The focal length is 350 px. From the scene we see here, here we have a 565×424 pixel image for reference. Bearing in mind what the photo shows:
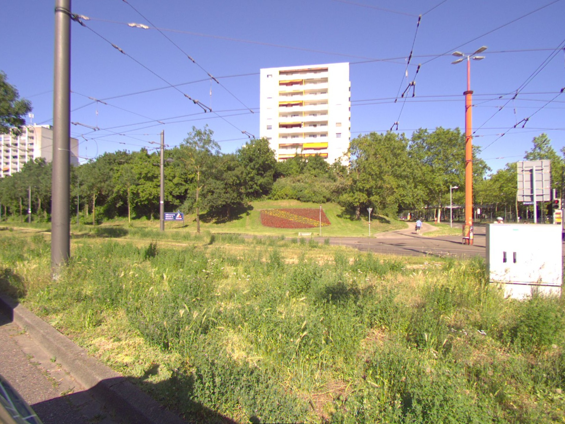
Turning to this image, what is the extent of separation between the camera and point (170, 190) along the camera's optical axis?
53630 mm

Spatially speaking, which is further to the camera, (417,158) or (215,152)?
(417,158)

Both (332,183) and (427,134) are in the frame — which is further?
(427,134)

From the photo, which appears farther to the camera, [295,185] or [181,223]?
[295,185]

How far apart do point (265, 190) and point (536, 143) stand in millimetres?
42309

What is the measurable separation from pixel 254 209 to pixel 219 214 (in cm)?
510

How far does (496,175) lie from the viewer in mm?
77219

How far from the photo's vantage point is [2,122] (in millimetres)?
14802

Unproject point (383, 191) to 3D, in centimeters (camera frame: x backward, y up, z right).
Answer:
(-4583, 256, 1315)

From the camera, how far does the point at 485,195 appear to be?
79072 mm

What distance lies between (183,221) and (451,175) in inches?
1979

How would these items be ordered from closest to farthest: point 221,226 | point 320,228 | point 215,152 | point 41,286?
point 41,286
point 215,152
point 320,228
point 221,226

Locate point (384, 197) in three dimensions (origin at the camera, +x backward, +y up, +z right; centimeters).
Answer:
(-4654, 186, 1338)

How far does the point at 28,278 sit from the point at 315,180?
52706mm

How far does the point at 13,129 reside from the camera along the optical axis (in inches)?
608

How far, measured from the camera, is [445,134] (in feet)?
232

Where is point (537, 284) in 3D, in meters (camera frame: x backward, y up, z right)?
(-6.42, -1.27, 4.63)

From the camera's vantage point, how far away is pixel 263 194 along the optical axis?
54426 mm

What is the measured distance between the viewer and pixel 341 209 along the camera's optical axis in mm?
51950

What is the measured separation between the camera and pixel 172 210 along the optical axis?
5596 cm

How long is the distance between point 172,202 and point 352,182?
1070 inches

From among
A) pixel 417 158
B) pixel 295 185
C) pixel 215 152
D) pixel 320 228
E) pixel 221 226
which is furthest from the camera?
pixel 417 158

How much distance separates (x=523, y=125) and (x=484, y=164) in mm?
63580
